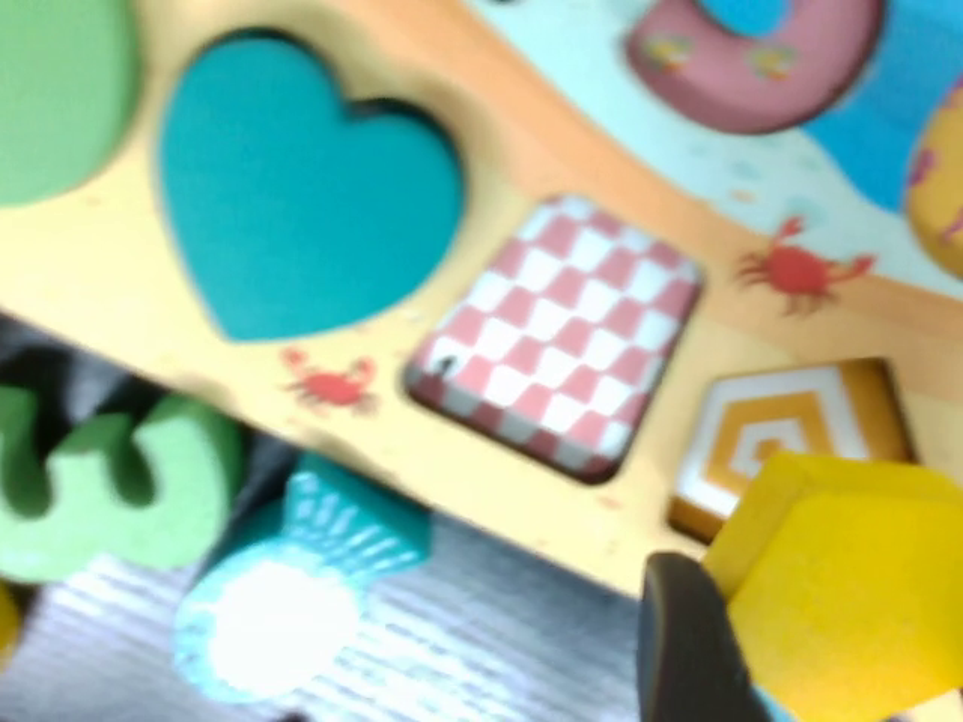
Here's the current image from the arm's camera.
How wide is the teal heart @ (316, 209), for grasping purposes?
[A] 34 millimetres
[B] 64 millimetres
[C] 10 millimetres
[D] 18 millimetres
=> [A]
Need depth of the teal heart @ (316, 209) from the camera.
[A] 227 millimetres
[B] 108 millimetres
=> [B]
